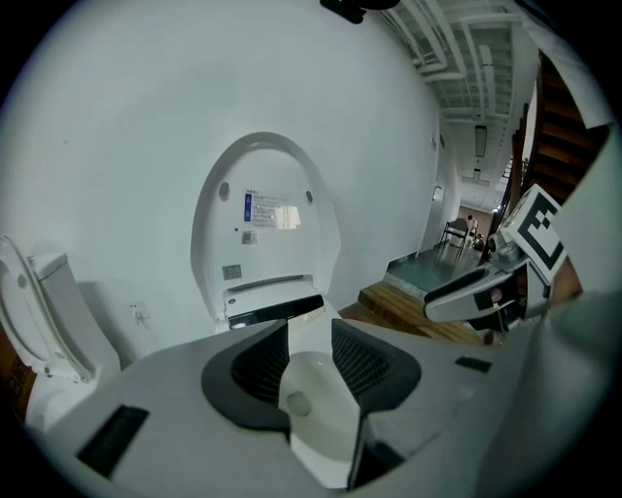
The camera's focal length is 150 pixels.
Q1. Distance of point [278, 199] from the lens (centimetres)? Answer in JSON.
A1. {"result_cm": 43}

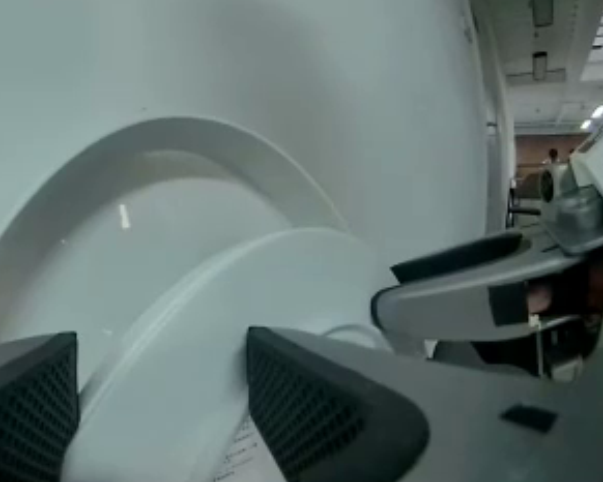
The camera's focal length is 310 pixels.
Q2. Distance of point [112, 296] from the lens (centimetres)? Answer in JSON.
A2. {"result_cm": 17}

